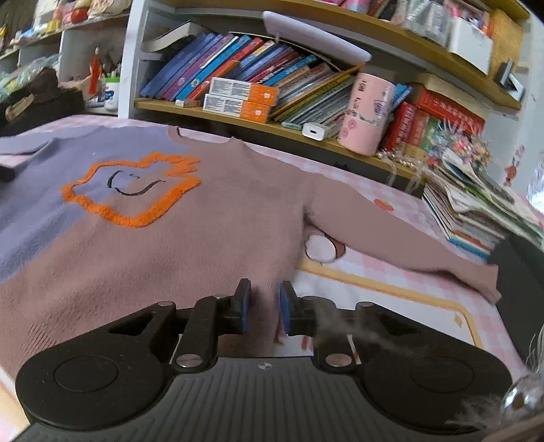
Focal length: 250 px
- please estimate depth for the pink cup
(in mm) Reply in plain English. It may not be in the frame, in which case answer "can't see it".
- It's about 425 millimetres away.
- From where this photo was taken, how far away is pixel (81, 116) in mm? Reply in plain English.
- Looks like 510 millimetres.
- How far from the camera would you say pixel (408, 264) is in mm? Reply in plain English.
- 240 millimetres.
